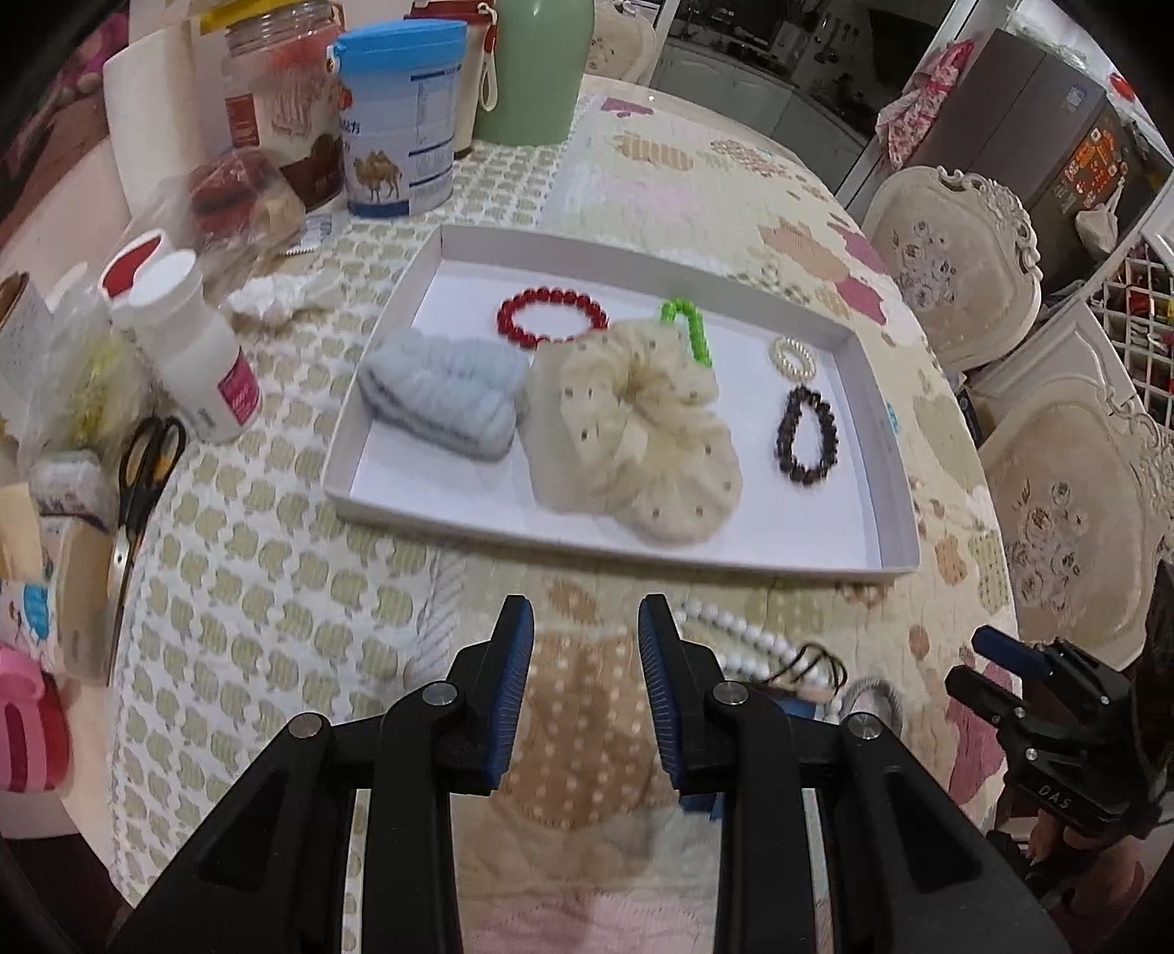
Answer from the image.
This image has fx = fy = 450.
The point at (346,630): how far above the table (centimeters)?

0.0 centimeters

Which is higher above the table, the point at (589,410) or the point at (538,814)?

the point at (589,410)

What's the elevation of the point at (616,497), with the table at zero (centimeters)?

2.1 centimeters

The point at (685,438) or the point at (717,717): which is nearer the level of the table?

the point at (685,438)

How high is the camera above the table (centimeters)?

20.8 centimeters

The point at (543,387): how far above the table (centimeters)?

4.0 centimeters

